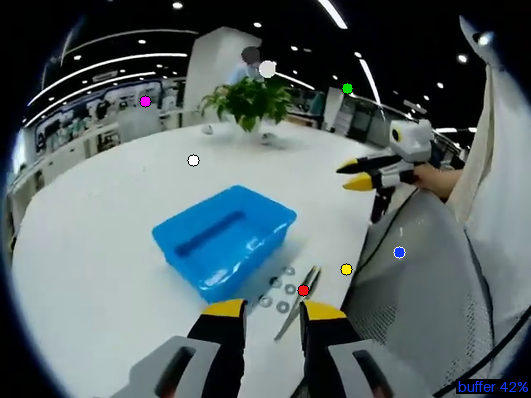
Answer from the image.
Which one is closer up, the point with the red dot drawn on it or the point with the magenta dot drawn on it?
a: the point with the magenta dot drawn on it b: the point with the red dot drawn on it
b
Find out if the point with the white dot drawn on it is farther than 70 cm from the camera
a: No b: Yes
a
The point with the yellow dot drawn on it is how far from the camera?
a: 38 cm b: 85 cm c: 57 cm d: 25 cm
d
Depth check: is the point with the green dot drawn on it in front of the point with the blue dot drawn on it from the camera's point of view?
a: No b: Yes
a
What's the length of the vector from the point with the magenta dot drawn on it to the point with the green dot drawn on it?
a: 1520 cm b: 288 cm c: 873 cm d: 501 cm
d
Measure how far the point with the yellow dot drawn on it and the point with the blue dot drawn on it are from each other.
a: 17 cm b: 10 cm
b
